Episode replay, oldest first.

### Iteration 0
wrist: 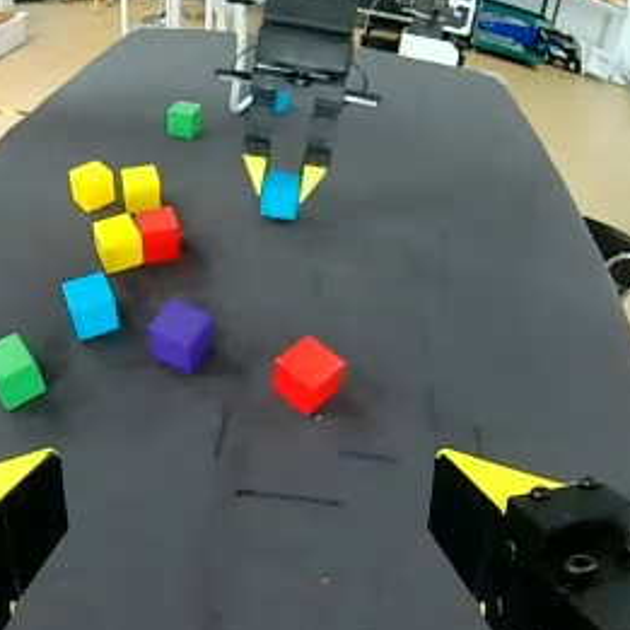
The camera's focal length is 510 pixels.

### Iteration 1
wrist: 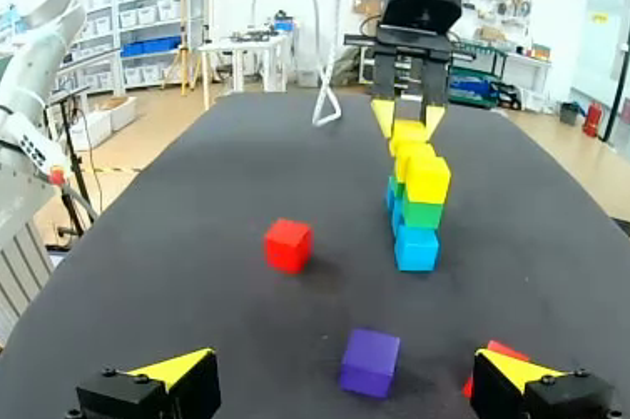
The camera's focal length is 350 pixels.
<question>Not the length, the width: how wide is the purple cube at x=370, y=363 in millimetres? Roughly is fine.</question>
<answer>It measures about 30mm.</answer>
